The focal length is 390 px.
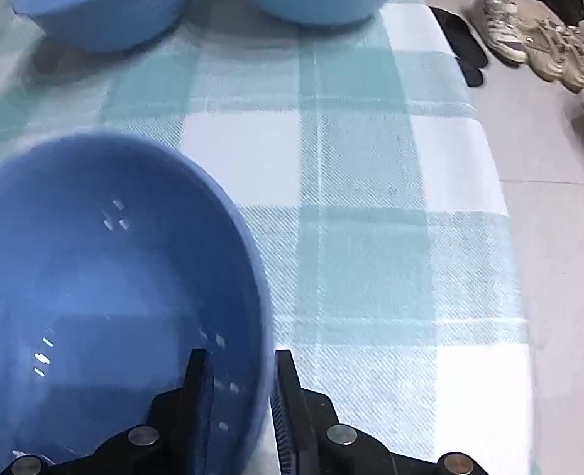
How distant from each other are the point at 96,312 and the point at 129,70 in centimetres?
21.2

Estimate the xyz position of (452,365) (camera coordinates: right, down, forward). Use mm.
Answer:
(83, 62, 176)

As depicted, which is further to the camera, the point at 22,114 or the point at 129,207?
the point at 22,114

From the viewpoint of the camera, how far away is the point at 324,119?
9.58 inches

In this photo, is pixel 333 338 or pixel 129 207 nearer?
pixel 129 207

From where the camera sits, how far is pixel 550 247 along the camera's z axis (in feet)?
2.240

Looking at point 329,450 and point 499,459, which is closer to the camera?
point 329,450

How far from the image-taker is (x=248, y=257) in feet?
0.374

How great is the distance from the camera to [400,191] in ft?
0.718

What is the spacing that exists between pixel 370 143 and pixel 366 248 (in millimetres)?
71

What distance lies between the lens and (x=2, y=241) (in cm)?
14.5

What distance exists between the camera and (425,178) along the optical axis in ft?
0.729

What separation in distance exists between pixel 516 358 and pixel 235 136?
8.33 inches

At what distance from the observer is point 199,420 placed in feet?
0.254

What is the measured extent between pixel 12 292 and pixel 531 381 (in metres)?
0.274

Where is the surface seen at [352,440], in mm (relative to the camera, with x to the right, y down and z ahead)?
(14, 42, 72)

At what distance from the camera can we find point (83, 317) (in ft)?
0.536
